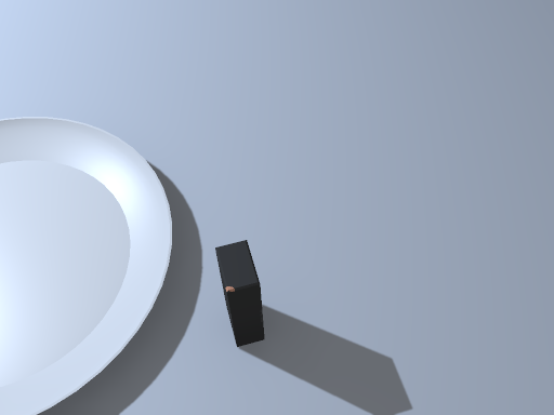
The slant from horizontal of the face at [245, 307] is 90°.
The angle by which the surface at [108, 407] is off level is 0°.
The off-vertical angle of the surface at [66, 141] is 64°.
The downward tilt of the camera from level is 55°.
